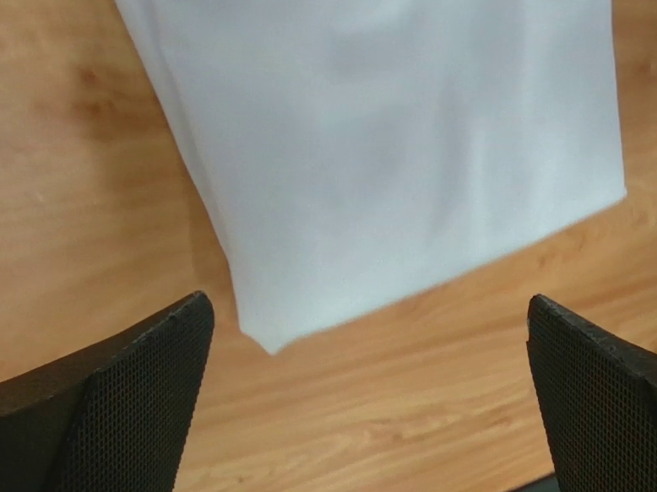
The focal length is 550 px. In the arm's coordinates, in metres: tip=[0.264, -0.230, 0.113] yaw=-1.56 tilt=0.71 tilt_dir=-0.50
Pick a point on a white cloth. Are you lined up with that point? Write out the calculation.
White cloth: at (380, 60)
Where the gripper would land if lowered straight down: (297, 239)
Offset right in the picture ≈ 0.042 m
Offset up in the picture ≈ 0.068 m
Picture right, in the arm's axes = (cos(yaw), sin(yaw)) = (cos(-1.56), sin(-1.56)) = (0.011, -1.000)
Picture up, in the arm's axes = (-sin(yaw), cos(yaw)) = (1.000, 0.011)
Move = offset right · picture right + offset up · picture up = 0.042 · (0.011, -1.000) + 0.068 · (1.000, 0.011) = (0.068, -0.041) m
Target = tip + move = (0.264, -0.230) + (0.068, -0.041) = (0.332, -0.271) m
Distance to move = √(0.068² + (-0.041)²) = 0.079 m
Lined up (within 0.02 m)? 0.079 ≥ 0.02, so no
